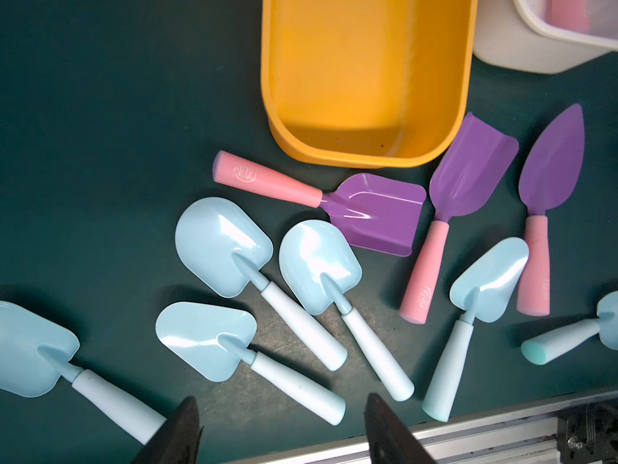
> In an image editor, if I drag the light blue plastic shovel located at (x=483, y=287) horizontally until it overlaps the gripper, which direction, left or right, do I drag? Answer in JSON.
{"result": "left"}
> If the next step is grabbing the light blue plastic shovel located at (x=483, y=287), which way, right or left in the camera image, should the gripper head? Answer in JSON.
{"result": "right"}
